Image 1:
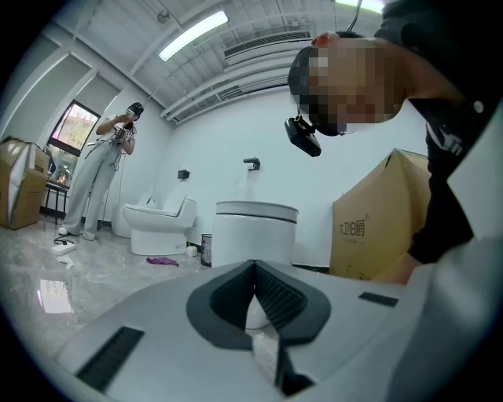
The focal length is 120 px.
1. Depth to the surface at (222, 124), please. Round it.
1.7 metres
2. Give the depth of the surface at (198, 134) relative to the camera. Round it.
1.8 metres
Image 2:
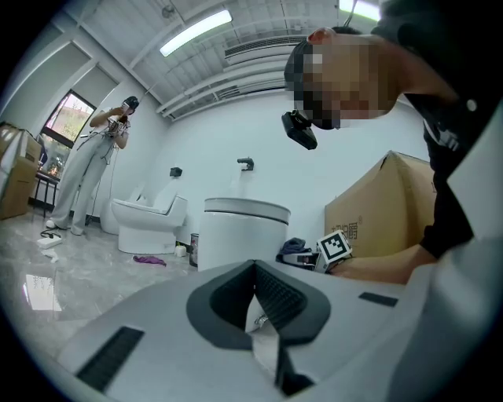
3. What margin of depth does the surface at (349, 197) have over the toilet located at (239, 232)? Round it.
0.2 metres
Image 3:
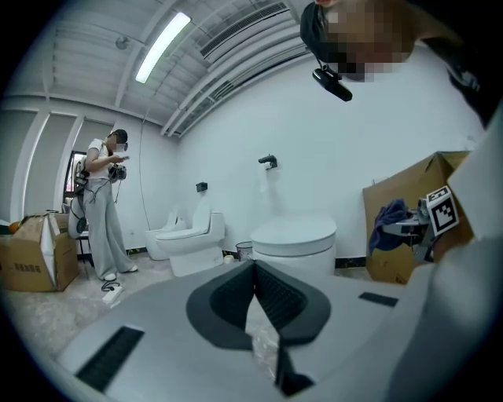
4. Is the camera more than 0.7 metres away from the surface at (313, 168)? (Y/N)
Y
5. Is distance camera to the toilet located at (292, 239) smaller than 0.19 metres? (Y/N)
N
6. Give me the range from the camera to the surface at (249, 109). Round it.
1.4 metres
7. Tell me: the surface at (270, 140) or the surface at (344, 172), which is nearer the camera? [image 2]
the surface at (344, 172)
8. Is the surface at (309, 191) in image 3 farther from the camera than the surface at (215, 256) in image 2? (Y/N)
Y
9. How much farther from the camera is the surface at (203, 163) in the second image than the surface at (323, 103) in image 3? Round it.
0.6 metres
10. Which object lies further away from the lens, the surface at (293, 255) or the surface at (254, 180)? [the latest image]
the surface at (254, 180)
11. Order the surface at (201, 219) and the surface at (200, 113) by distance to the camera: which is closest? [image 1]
the surface at (201, 219)
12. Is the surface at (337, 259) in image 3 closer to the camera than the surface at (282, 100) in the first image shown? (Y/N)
Y
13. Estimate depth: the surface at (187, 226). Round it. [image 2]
1.3 metres
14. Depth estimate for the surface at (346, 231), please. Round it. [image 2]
0.5 metres
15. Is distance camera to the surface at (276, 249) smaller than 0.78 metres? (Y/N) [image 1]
Y
